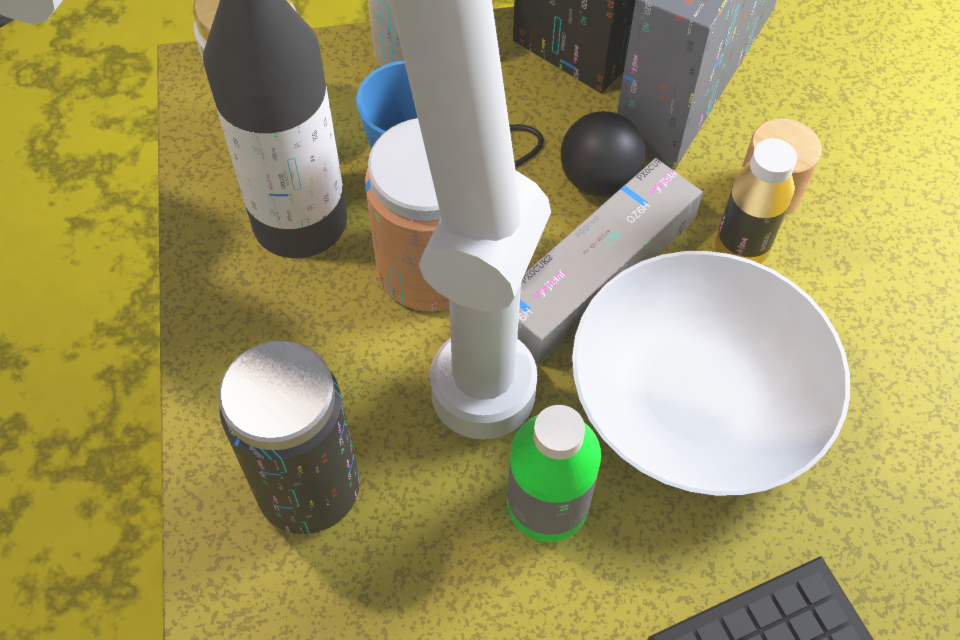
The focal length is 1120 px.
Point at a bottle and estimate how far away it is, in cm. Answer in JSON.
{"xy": [552, 474], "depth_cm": 68.1}
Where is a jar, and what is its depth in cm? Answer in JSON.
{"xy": [290, 435], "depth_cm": 63.5}
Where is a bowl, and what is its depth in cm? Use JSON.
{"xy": [711, 373], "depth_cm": 82.2}
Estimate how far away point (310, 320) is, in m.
0.85
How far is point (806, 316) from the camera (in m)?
0.81
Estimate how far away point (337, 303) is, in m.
0.86
